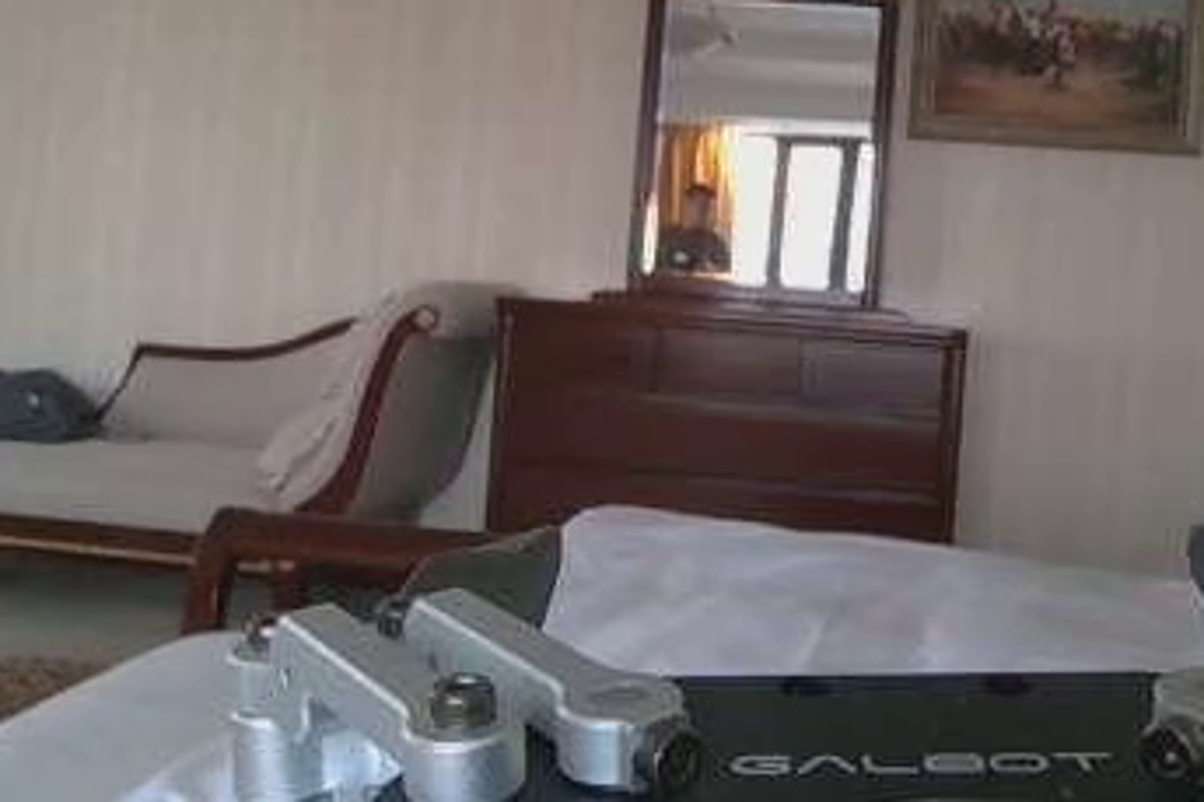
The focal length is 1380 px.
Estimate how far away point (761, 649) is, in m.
1.20
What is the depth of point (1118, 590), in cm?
162.1
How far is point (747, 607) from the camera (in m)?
1.36
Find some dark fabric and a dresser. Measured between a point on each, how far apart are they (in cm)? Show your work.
Dark fabric: pixel (1, 404), depth ~ 349.1 cm
Dresser: pixel (684, 404), depth ~ 324.4 cm
Offset in the image plane ~ 176.2 cm
Depth offset = 349.1 - 324.4 = 24.7 cm
Straight-line distance = sqrt(offset in the image plane**2 + depth offset**2) = sqrt(176.2**2 + 24.7**2) = 177.9 cm
